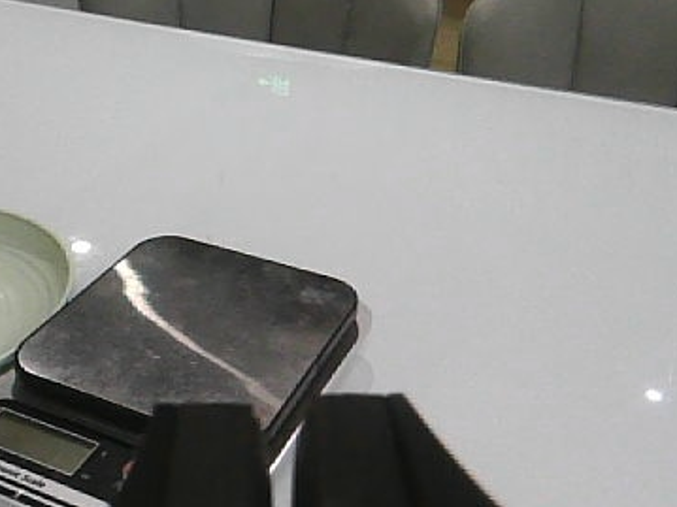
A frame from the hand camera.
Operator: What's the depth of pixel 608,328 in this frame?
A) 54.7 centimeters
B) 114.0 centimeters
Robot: A
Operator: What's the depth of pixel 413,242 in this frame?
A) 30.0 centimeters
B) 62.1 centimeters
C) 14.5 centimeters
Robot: B
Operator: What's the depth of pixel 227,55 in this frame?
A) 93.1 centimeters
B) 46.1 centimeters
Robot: A
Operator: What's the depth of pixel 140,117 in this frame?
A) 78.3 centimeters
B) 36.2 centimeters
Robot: A
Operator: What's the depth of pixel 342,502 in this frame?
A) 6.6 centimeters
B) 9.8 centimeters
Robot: B
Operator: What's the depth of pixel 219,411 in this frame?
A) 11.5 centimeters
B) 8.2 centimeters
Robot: A
